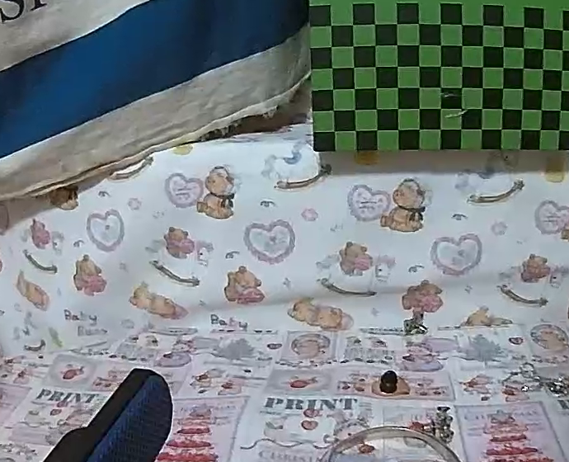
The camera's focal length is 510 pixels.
Operator: depth of the spot at pixel x=93, y=152
Robot: About 0.346 metres
Operator: Are the camera and the spot at pixel x=336, y=51 less than 0.2 metres apart? True or false?
Robot: False
Operator: For this image, determine the depth of the spot at pixel x=430, y=313.
Robot: About 0.359 metres
Operator: Please report the distance between the lens and the spot at pixel x=555, y=238.
Robot: About 0.319 metres
Operator: Camera-to-spot at pixel x=539, y=233 range?
Robot: About 0.320 metres
Operator: At what distance from the camera does the spot at pixel x=349, y=168 appear?
Robot: About 0.330 metres
